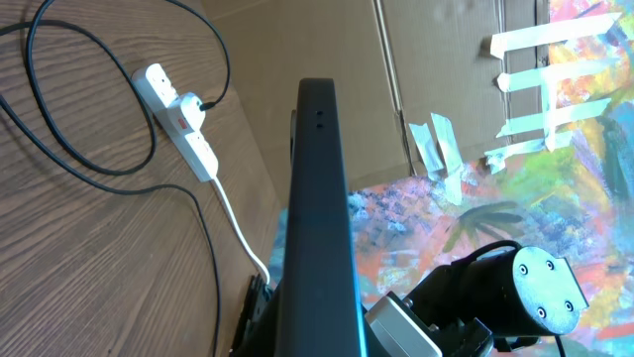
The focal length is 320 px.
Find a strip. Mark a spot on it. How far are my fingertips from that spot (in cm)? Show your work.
Where the fingertips would meet: pixel (314, 293), depth ≈ 9.5 cm
Strip: pixel (529, 123), depth ≈ 96.4 cm
Forward = object depth - fingertip depth = 96.4 - 9.5 = 86.9 cm
Right of the fingertips ≈ 63.9 cm
Down from the fingertips ≈ -20.2 cm
Distance = √(forward² + right² + down²) = √(86.9² + 63.9² + (-20.2)²) = 109.7 cm
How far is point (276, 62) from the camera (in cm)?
89.2
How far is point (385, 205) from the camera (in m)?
1.085
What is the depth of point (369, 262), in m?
1.184
